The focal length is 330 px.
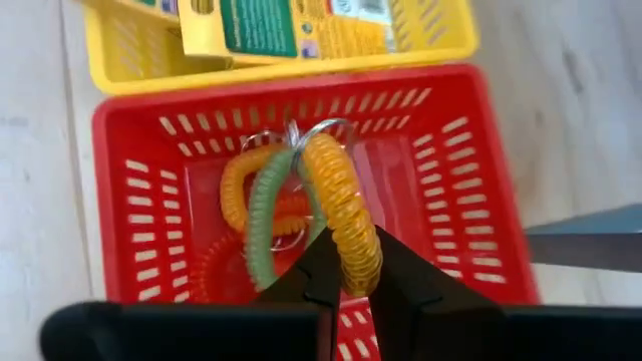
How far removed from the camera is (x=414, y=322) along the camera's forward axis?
60 mm

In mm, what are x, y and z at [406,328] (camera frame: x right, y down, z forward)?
(17, 29, 64)

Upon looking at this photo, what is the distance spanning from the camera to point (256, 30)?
14.3 cm

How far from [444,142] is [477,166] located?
0.074 ft

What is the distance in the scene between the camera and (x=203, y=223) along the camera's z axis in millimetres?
160

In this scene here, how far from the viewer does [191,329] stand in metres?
0.035

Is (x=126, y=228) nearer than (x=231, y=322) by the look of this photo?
No

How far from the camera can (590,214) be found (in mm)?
198

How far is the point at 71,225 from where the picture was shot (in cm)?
15.7

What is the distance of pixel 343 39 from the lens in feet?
0.548

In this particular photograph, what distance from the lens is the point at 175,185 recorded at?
0.152 metres

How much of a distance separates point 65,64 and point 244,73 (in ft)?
0.392

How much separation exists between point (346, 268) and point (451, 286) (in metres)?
0.024

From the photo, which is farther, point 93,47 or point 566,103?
point 566,103

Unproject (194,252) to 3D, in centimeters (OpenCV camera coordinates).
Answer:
(-6.1, 3.3, 15.7)

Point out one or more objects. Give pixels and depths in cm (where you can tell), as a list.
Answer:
- open red basket [150,119]: 12.1 cm
- yellow basket [119,55]: 12.2 cm
- orange coiled ring [342,205]
- green coil [263,217]: 12.5 cm
- crayon box [291,23]: 15.3 cm

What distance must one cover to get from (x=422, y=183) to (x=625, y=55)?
0.182 metres

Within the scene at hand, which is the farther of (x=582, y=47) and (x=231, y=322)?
(x=582, y=47)
